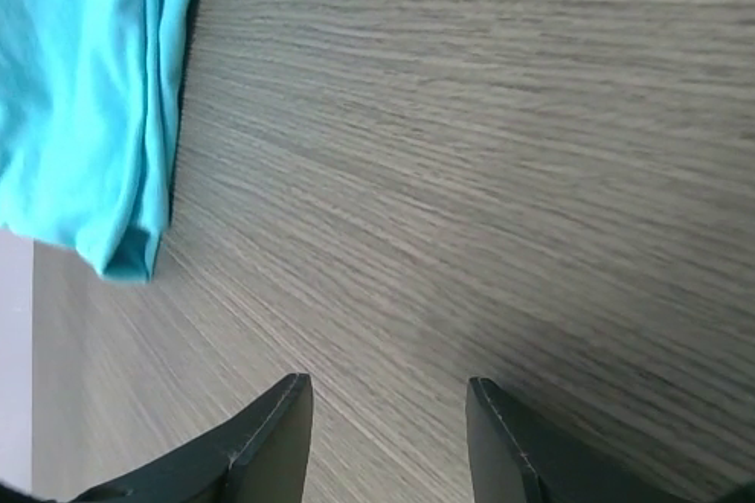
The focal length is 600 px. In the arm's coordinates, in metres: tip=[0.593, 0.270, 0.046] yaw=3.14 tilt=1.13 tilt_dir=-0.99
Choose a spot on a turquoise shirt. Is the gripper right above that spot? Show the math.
Turquoise shirt: pixel (46, 89)
Where the gripper would land: (446, 381)
Error right in the image ~ -0.242 m
Error up in the image ~ 0.132 m
Image right, in the arm's axes = (cos(yaw), sin(yaw)) = (cos(3.14), sin(3.14)) = (-1.000, 0.002)
Image up, in the arm's axes = (-sin(yaw), cos(yaw)) = (-0.002, -1.000)
Move = error right * image right + error up * image up = -0.242 * (-1.000, 0.002) + 0.132 * (-0.002, -1.000) = (0.242, -0.132) m
Target = tip + move = (0.593, 0.270) + (0.242, -0.132) = (0.835, 0.138) m
Distance to move = sqrt(0.242**2 + (-0.132)**2) = 0.276 m
Lined up (within 0.02 m)? 0.276 >= 0.02, so no
